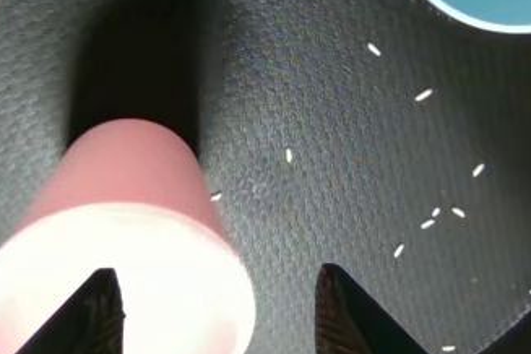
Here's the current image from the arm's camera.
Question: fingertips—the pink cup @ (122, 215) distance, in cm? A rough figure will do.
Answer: 5

